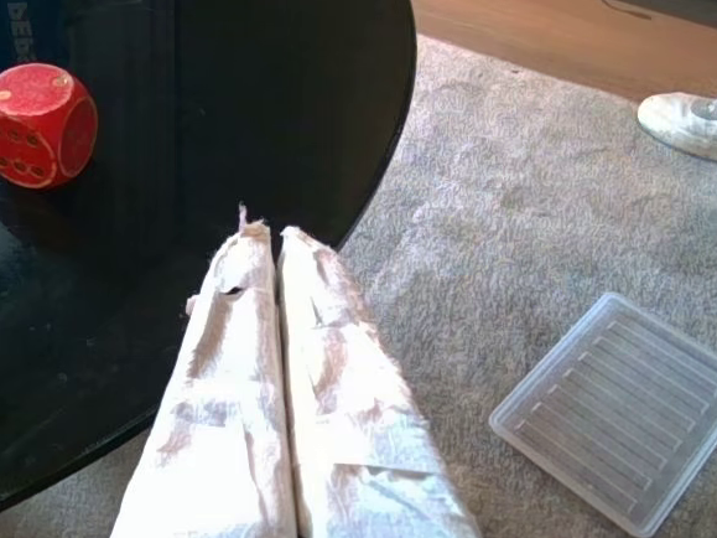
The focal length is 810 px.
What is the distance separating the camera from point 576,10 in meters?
1.539

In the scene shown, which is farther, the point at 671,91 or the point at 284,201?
the point at 671,91

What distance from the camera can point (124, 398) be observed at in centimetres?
33.4

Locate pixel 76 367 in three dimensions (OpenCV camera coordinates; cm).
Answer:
(-12.6, 4.4, 34.1)

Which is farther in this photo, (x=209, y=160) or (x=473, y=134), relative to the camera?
(x=473, y=134)

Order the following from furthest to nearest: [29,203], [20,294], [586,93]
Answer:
1. [586,93]
2. [29,203]
3. [20,294]

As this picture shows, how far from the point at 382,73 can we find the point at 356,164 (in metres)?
0.093

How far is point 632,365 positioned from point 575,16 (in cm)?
77.7

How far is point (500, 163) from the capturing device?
1.202m

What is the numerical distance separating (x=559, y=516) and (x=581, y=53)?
870 millimetres

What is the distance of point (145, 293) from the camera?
374 millimetres

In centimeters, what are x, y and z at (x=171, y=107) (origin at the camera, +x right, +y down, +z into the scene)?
(-11.3, -9.7, 47.4)

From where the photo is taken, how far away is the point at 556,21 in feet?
4.932

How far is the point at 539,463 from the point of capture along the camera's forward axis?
87.0 cm

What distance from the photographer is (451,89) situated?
1.313 metres

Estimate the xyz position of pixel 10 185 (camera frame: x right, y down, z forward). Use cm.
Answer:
(-18.8, -4.6, 41.0)

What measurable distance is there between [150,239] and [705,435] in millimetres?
733

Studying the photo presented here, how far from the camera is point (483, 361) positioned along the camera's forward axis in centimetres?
94.7

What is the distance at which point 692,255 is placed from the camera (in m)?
1.127

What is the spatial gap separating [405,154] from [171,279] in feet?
2.733

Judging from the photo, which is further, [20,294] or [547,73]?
[547,73]

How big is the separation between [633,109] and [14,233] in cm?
114.4

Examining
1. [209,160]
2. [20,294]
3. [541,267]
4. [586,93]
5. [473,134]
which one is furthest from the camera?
[586,93]
